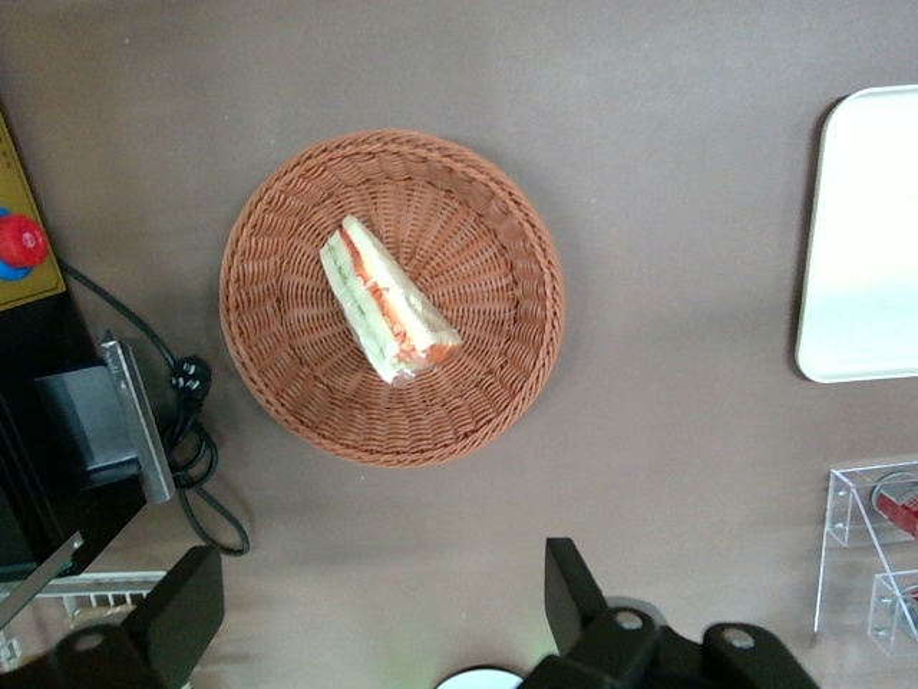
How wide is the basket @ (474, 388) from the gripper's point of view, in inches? Roughly 11.4 inches
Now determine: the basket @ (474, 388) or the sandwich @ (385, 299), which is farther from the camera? The basket
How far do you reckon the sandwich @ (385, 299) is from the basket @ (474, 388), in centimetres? Roughly 14.7 centimetres
